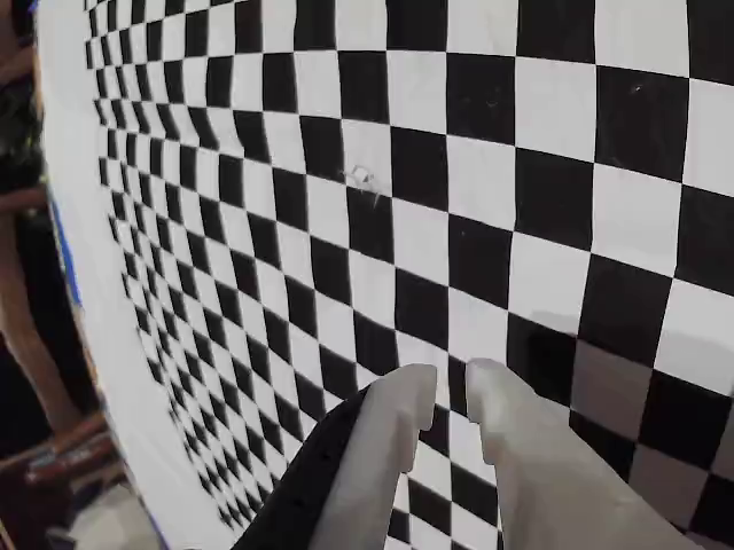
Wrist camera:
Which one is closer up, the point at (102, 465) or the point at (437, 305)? the point at (437, 305)
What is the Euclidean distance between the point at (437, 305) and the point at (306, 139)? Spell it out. sixty-six millimetres
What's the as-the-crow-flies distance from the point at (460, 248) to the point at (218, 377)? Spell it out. two hundred one millimetres
